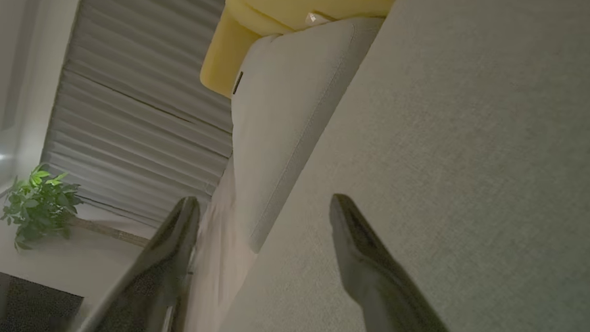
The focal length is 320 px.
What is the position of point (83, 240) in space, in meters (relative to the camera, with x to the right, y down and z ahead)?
(-2.272, 0.797, 3.222)

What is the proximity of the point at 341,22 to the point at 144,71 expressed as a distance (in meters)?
3.343

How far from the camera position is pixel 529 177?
0.551ft

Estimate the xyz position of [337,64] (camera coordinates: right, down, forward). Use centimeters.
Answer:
(8.1, -19.6, 64.5)

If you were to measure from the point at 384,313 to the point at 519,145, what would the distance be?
155 mm

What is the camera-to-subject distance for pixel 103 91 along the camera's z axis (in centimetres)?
344.4

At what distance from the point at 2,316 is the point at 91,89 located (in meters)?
2.383

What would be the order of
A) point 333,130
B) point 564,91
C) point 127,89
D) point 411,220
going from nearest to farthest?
point 564,91
point 411,220
point 333,130
point 127,89

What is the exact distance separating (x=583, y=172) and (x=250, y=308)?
36.3 cm

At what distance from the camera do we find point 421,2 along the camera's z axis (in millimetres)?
341

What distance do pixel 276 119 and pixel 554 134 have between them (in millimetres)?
632

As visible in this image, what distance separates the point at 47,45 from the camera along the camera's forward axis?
3.142 metres

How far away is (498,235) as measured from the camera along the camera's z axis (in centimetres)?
17.0

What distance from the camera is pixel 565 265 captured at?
14.2 centimetres

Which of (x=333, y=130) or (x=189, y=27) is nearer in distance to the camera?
(x=333, y=130)

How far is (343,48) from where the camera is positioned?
2.122 ft

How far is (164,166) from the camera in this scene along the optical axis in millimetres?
3845

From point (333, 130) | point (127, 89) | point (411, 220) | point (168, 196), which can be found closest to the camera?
point (411, 220)

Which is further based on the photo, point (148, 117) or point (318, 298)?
point (148, 117)

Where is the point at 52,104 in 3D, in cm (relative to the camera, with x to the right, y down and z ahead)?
(-267.9, -69.4, 333.5)

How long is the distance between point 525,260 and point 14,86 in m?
4.177

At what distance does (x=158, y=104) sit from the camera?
11.814 feet

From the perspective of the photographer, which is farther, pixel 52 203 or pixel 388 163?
pixel 52 203
